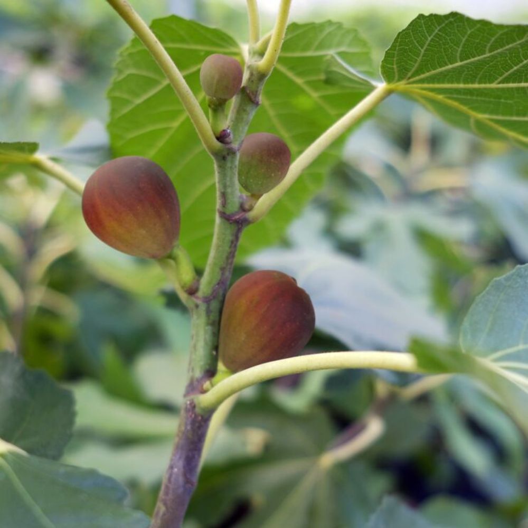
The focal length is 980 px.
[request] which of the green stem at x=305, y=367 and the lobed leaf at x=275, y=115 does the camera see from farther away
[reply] The lobed leaf.
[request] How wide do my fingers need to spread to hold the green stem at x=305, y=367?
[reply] 0.6 cm.
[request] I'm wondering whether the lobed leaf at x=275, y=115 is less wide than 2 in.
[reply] No.
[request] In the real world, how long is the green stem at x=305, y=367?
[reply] 7.8 cm.
